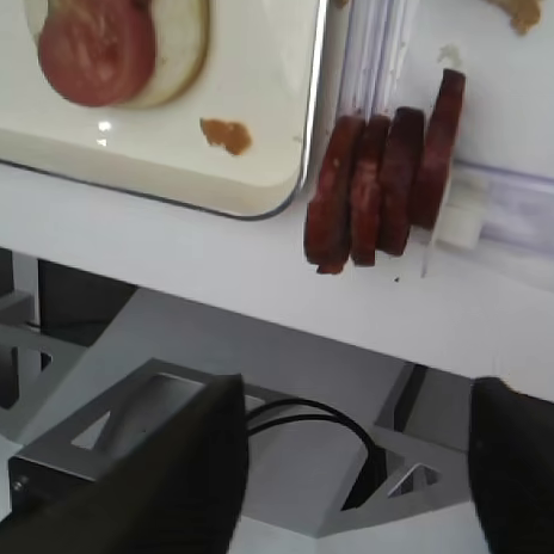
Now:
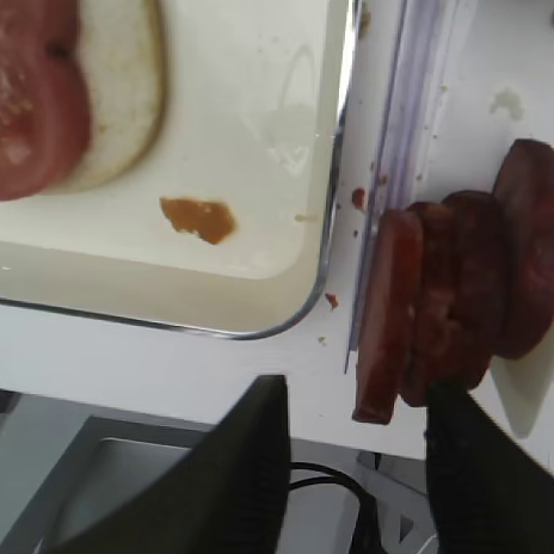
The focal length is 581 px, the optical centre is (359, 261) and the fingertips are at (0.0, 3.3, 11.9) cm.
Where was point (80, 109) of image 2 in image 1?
[150, 46]
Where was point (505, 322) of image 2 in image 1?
[412, 188]
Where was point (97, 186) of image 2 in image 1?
[157, 106]
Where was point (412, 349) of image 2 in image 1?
[347, 204]
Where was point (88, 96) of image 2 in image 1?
[156, 37]
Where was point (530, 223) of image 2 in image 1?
[432, 117]
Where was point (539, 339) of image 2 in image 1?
[438, 207]
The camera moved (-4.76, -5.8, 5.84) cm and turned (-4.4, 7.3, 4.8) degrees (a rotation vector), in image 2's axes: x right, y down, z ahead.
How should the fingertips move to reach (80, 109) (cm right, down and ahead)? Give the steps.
In image 1: (150, 46)
Lens distortion: small
Corrected for the turn = (150, 46) rotated by (4.4, -7.3, -4.8) degrees = (32, 2)
Parallax in y = 2 - 109 = -107 px
Pixels from centre = 2 - 261 = -259 px
Depth = (focal length · move down - pixels from centre · move ahead) / parallax = (581 · (-5.8) - (-259) · 5.84) / (-107) = (-3369.8 - (-1512.56)) / (-107) = -1857.24 / (-107) = 17.4 cm
Right of the camera ≈ -8.2 cm
Down from the camera ≈ -4.5 cm
Offset = (right, down, depth) - fingertips = (-8.2, -4.5, 17.4) - (0.0, 3.3, 11.9) = (-8.2, -7.8, 5.5) cm
Between the fingers? no
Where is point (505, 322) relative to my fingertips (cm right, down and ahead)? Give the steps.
In image 1: (412, 188)
Lens distortion: small
Corrected for the turn = (412, 188) rotated by (4.4, -7.3, -4.8) degrees = (330, 141)
Parallax in y = 141 - 322 = -181 px
Pixels from centre = 141 - 261 = -120 px
Depth = (focal length · move down - pixels from centre · move ahead) / parallax = (581 · (-5.8) - (-120) · 5.84) / (-181) = (-3369.8 - (-700.8)) / (-181) = -2669 / (-181) = 14.7 cm
Right of the camera = (x - centre x) · depth / focal length = (505 - 359) · 14.7 / 581 = 3.7 cm
Down from the camera = (y - centre y) · depth / focal length = (322 - 261) · 14.7 / 581 = 1.5 cm
Offset = (right, down, depth) - fingertips = (3.7, 1.5, 14.7) - (0.0, 3.3, 11.9) = (3.7, -1.8, 2.8) cm
Between the fingers? no
